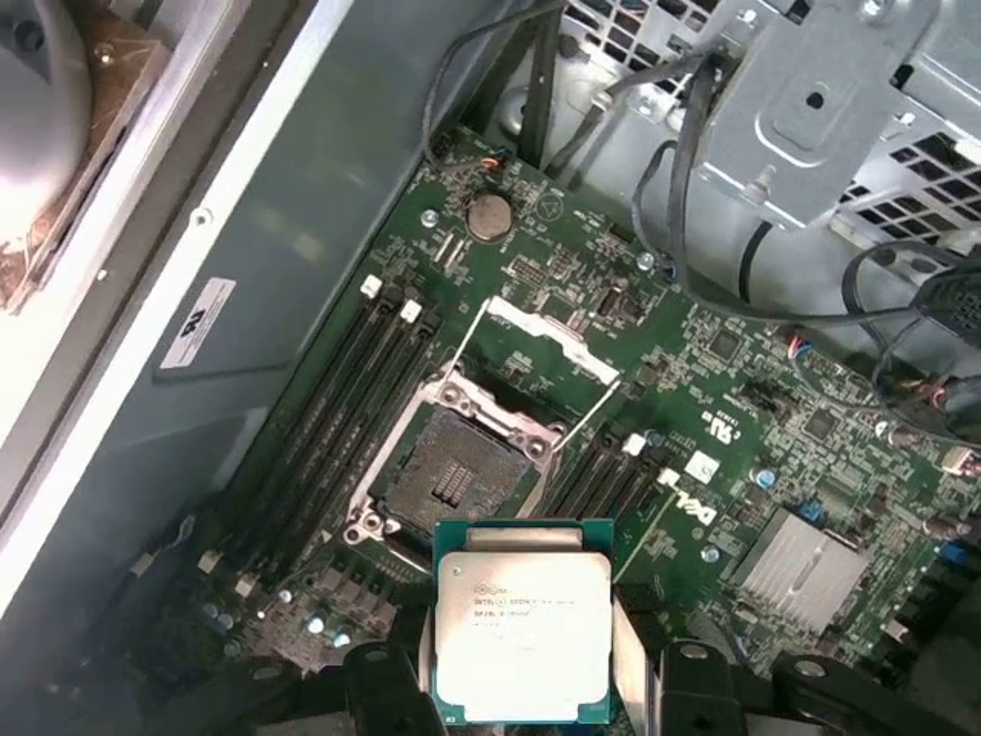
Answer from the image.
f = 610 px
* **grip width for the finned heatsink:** 0.048 metres
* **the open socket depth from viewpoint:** 0.287 metres
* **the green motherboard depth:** 0.284 metres
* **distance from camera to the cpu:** 0.144 metres
